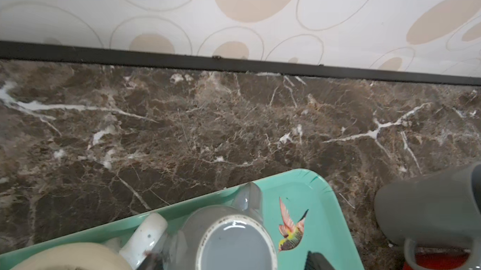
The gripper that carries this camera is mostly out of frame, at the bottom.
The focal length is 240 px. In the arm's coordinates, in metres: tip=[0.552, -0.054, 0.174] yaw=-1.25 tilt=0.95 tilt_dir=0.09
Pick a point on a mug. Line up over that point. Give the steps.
Mug: at (458, 207)
Where the gripper would land: (207, 264)
Gap right in the picture: about 0.246 m
Gap up in the picture: about 0.039 m
Picture right, in the arm's axes = (cos(yaw), sin(yaw)) = (cos(-1.25), sin(-1.25)) = (0.315, -0.949)
Picture up, in the arm's axes = (-sin(yaw), cos(yaw)) = (0.949, 0.315)
Move = gap right * picture right + gap up * picture up = 0.246 * (0.315, -0.949) + 0.039 * (0.949, 0.315) = (0.115, -0.221) m
New position = tip + move = (0.552, -0.054) + (0.115, -0.221) = (0.667, -0.275) m
Distance to move = sqrt(0.115^2 + (-0.221)^2) = 0.249 m
Lined up before moving (within 0.02 m)? 0.249 >= 0.02, so no
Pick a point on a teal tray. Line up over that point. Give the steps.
Teal tray: at (301, 188)
Where the gripper would land: (207, 264)
Gap right in the picture: about 0.137 m
Gap up in the picture: about 0.071 m
Picture right, in the arm's axes = (cos(yaw), sin(yaw)) = (cos(-1.25), sin(-1.25)) = (0.315, -0.949)
Picture up, in the arm's axes = (-sin(yaw), cos(yaw)) = (0.949, 0.315)
Move = gap right * picture right + gap up * picture up = 0.137 * (0.315, -0.949) + 0.071 * (0.949, 0.315) = (0.111, -0.108) m
New position = tip + move = (0.552, -0.054) + (0.111, -0.108) = (0.663, -0.162) m
Distance to move = sqrt(0.111^2 + (-0.108)^2) = 0.155 m
Lined up before moving (within 0.02 m)? 0.155 >= 0.02, so no
